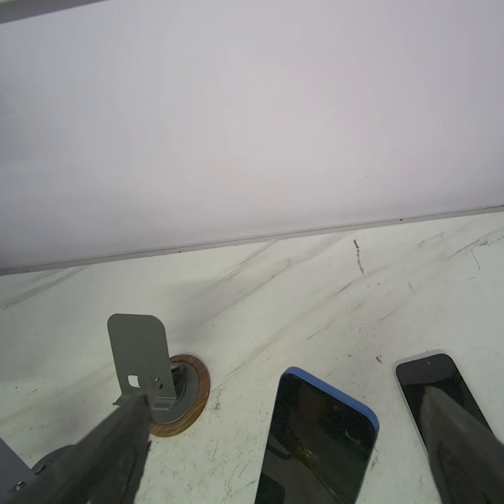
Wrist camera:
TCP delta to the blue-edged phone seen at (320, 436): Right: 3 centimetres / down: 11 centimetres / forward: 6 centimetres
